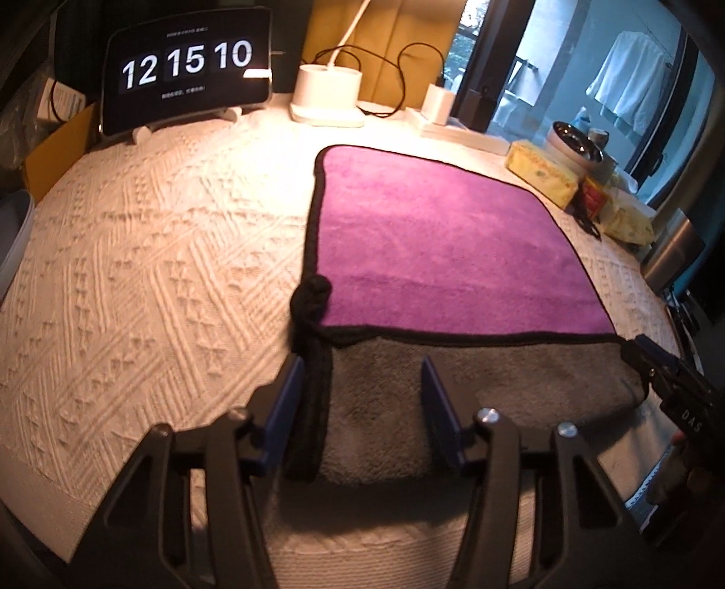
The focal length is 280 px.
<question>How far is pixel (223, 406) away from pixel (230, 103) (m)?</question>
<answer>0.369 m</answer>
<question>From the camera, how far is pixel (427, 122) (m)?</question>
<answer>0.347 m</answer>
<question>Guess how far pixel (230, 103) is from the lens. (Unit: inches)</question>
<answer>11.0 in</answer>
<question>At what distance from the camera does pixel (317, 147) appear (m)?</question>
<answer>0.268 m</answer>
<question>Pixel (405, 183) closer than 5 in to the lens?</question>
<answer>Nope</answer>
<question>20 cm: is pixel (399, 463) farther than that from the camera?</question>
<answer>Nope</answer>
